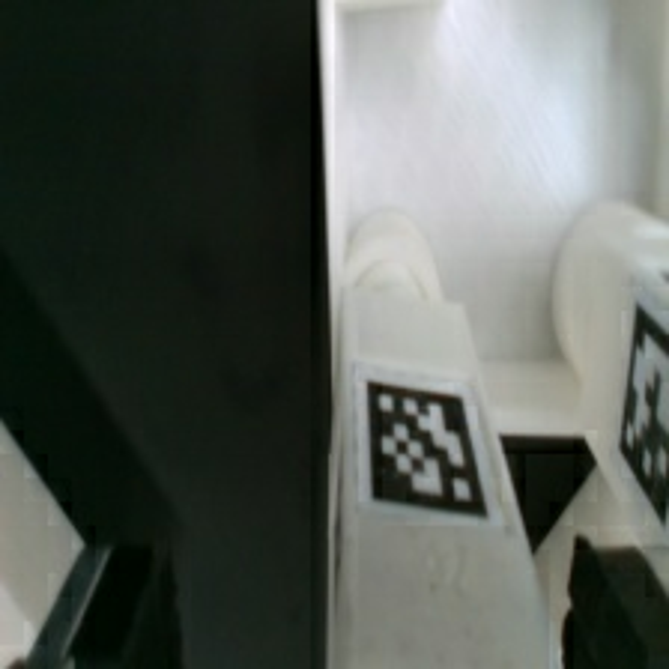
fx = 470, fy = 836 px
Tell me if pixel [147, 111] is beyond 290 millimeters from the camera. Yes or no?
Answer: no
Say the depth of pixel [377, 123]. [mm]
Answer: roughly 148 millimeters
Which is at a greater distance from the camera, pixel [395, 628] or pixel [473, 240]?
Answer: pixel [473, 240]
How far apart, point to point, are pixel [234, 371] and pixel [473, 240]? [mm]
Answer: roughly 86 millimeters
